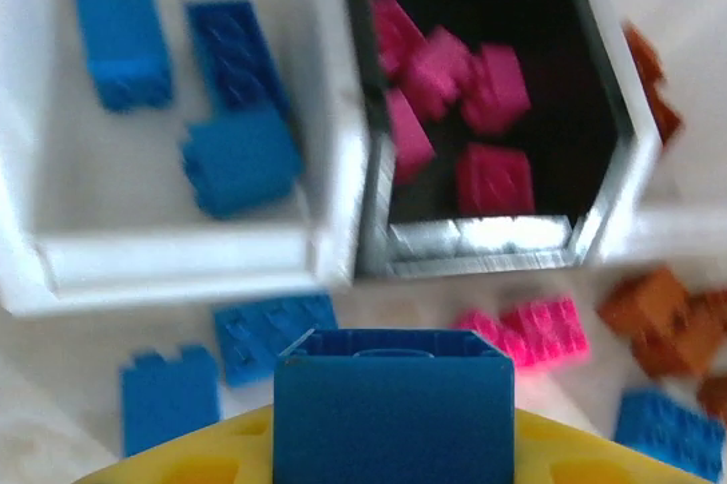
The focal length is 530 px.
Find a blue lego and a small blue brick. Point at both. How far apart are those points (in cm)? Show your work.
Blue lego: at (392, 435), depth: about 6.1 cm
Small blue brick: at (241, 157), depth: about 21.3 cm
Gap across the image: about 8.3 cm
Depth gap = 21.3 - 6.1 = 15.2 cm
Distance = sqrt(gap across the image^2 + depth gap^2) = sqrt(8.3^2 + 15.2^2) = 17.3 cm
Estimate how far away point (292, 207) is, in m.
0.241
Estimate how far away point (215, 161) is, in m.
0.209
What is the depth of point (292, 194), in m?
0.238
